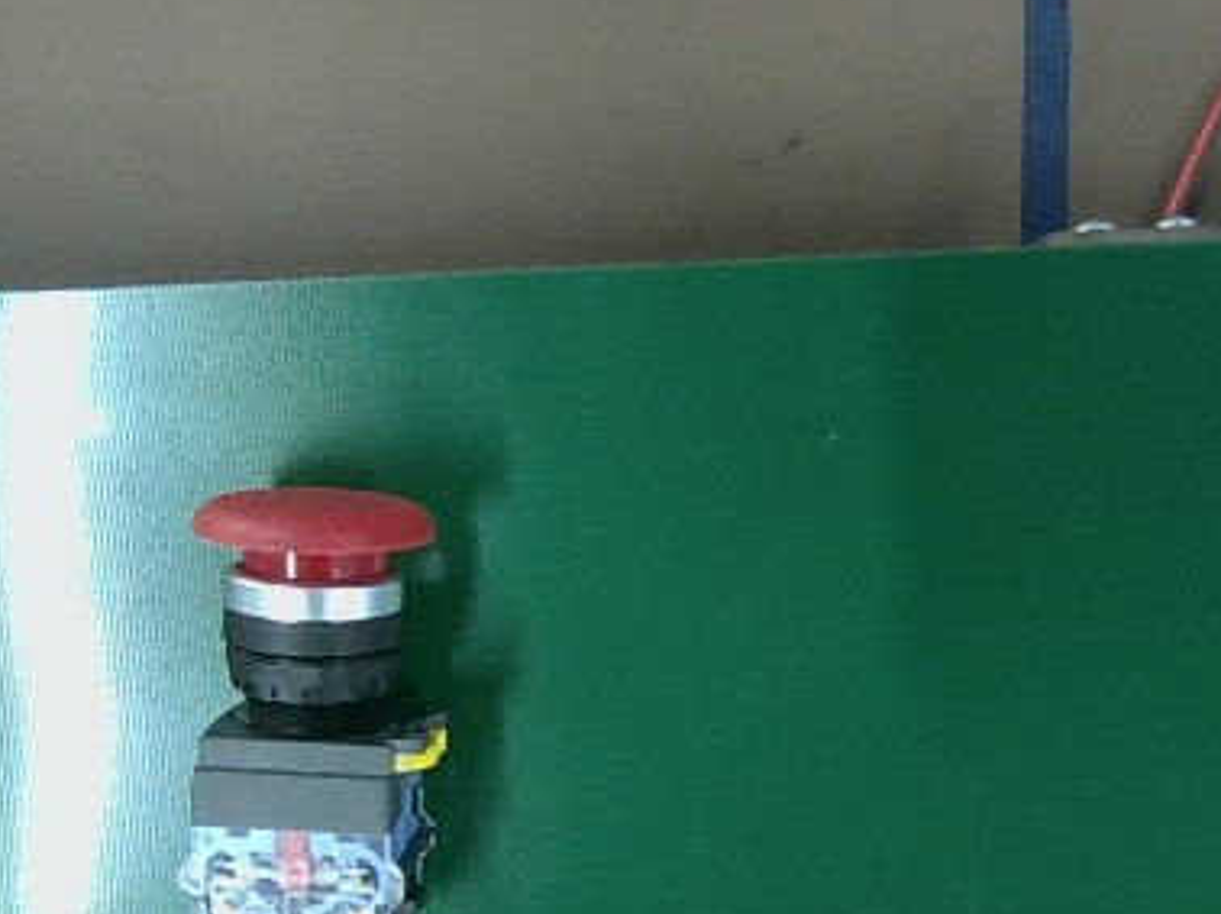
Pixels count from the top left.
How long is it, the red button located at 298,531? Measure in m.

0.037 m

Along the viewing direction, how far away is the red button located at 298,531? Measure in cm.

24.7 cm

